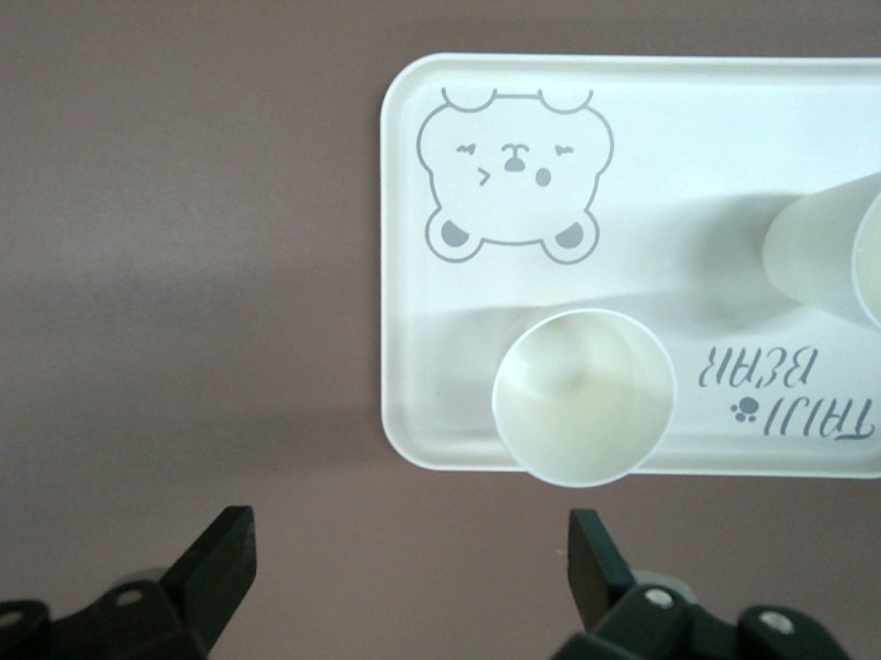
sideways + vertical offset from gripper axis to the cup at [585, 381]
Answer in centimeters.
9.0 cm right, 2.4 cm up
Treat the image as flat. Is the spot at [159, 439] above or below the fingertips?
above
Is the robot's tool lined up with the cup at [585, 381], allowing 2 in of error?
no
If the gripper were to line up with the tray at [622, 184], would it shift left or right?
right
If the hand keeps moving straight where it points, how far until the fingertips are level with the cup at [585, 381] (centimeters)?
about 14.3 cm
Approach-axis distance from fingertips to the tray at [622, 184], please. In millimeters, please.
about 132 mm
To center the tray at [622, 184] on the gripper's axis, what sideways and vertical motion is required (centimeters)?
10.5 cm right, 13.2 cm up
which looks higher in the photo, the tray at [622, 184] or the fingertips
the tray at [622, 184]
